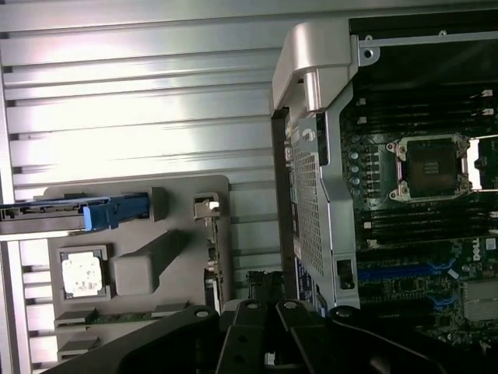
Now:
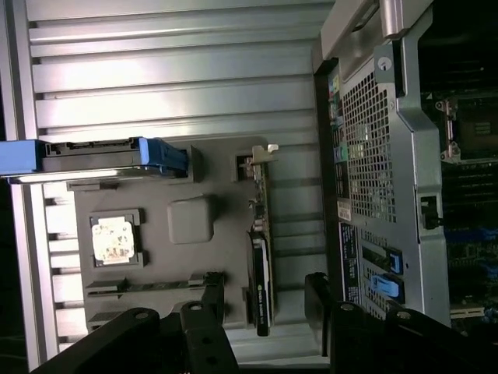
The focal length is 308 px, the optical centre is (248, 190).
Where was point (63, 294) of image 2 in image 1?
[37, 323]
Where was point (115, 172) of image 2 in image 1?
[66, 233]
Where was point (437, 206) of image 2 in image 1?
[352, 268]
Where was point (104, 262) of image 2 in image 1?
[74, 295]
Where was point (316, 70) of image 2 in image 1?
[272, 115]
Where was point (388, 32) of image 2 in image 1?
[310, 108]
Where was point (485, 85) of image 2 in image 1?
[433, 128]
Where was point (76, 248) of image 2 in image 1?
[49, 280]
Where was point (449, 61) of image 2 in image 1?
[399, 106]
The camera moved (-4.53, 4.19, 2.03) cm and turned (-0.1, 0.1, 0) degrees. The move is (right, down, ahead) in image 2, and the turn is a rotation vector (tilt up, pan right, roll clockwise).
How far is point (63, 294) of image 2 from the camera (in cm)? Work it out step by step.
Same point in image 1: (37, 323)
Lens distortion: small
Without the rotation = (37, 323) rotated by (0.1, -0.1, 0) degrees = (36, 323)
Parallax in y = 323 - 294 = 29 px
Pixels from centre = 323 - 190 = 133 px
Depth = (focal length * move down - pixels from centre * move ahead) / parallax = (308 * 4.19 - 133 * 2.03) / 29 = (1290.52 - 269.99) / 29 = 1020.53 / 29 = 35.2 cm
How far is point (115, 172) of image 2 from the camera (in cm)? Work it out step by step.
Same point in image 1: (66, 233)
Lens distortion: small
Without the rotation = (66, 233) rotated by (0.1, -0.1, 0) degrees = (65, 232)
Parallax in y = 232 - 172 = 60 px
Pixels from centre = 232 - 190 = 42 px
Depth = (focal length * move down - pixels from centre * move ahead) / parallax = (308 * 4.19 - 42 * 2.03) / 60 = (1290.52 - 85.26) / 60 = 1205.26 / 60 = 20.1 cm
